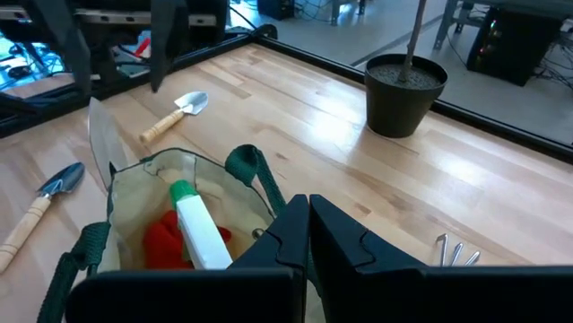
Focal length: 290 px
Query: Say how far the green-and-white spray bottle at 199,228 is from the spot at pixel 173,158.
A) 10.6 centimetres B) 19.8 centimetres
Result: A)
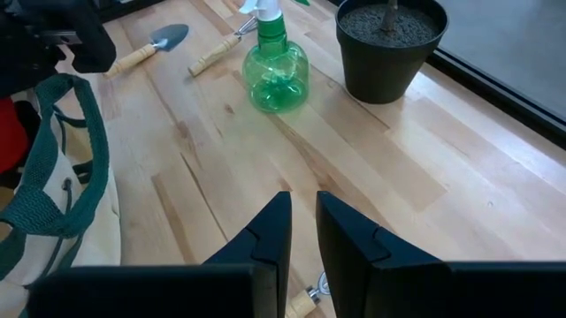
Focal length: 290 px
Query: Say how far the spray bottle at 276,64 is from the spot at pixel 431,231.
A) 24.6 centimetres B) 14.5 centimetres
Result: A)
